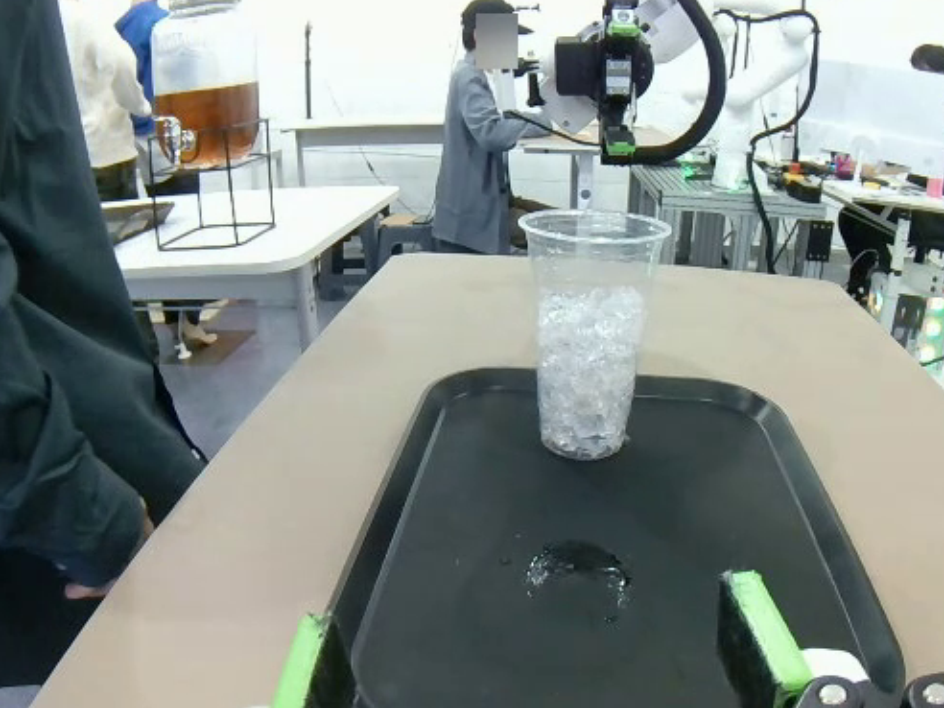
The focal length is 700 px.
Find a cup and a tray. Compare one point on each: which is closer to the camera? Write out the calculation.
Cup: pixel (595, 259), depth ≈ 37.5 cm
Tray: pixel (494, 645), depth ≈ 30.4 cm
Compare the depths: 30.4 < 37.5
Answer: tray
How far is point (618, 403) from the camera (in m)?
0.432
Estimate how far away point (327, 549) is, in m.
0.364
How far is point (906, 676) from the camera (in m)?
0.263
